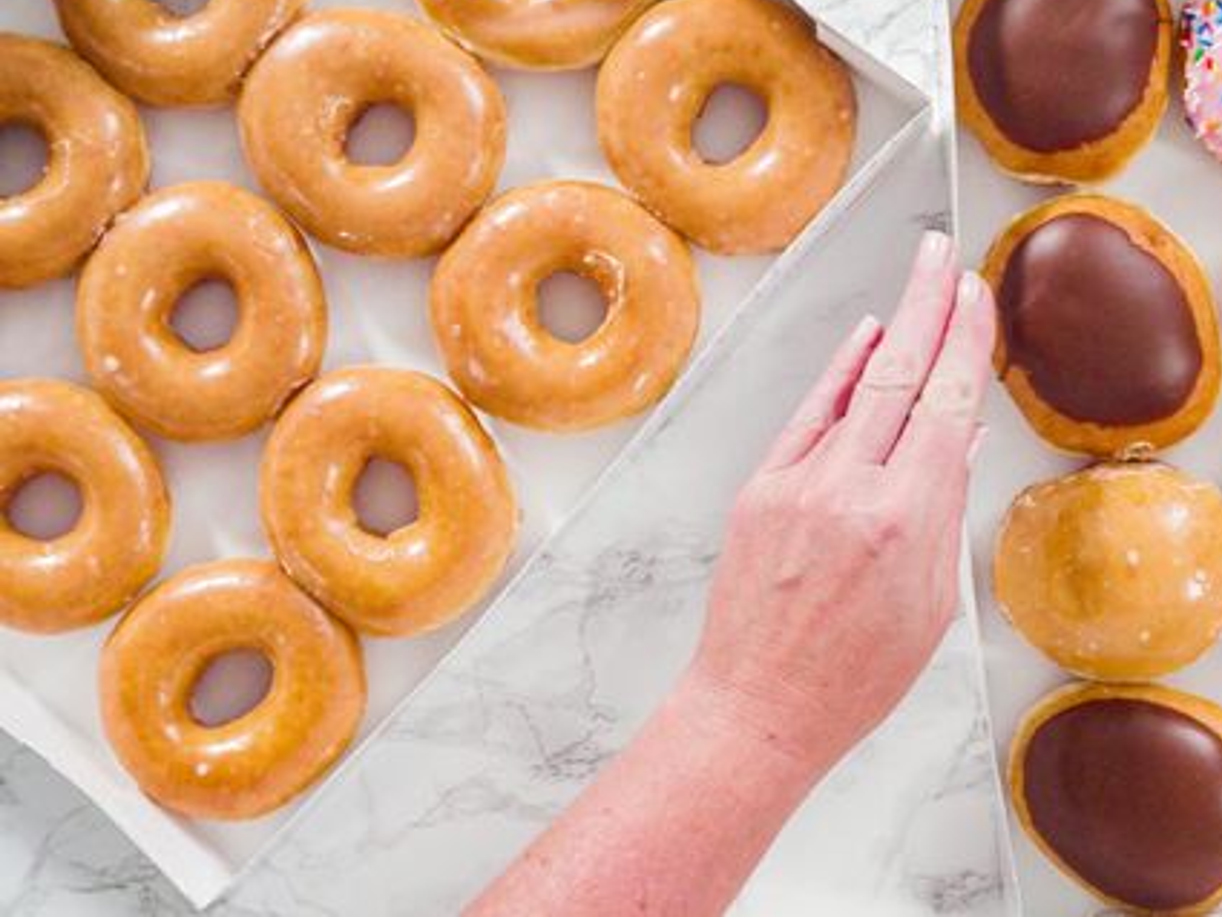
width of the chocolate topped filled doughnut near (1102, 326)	76 mm
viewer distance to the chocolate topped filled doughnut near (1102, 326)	823 mm
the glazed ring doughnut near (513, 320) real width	89 mm
